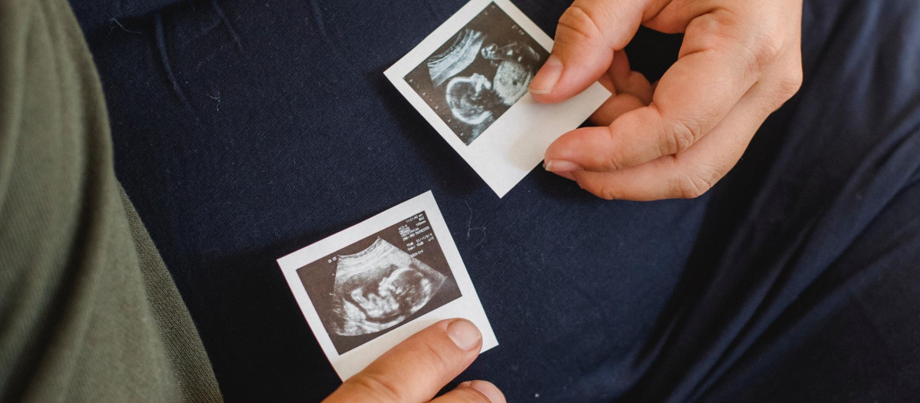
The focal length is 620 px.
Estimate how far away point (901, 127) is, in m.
0.222
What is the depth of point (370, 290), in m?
0.226
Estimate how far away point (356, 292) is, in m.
0.225
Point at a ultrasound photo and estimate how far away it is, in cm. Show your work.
Location: (380, 282)
Opposite edges: (317, 312), (442, 253)
Size in the image = sqrt((442 - 317)**2 + (312 - 253)**2) = 138 px
True size ~ 5.0 cm
Distance = focal length * true size / size in the image = 620 * 5.0 / 138 = 22.5 cm
